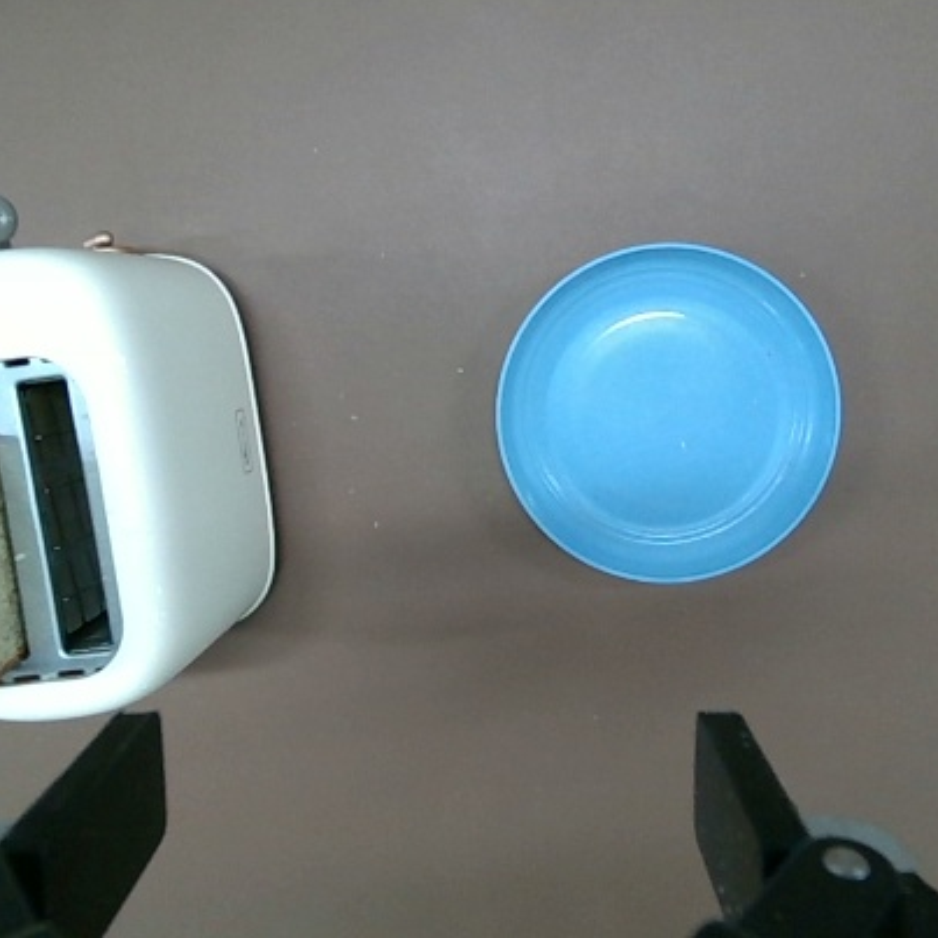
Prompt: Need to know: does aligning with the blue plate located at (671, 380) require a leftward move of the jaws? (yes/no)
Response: no

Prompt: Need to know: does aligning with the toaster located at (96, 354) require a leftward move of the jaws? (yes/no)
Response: yes

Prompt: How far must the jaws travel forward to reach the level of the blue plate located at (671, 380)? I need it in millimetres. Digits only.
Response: 376

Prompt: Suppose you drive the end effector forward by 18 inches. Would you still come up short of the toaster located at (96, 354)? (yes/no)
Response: no

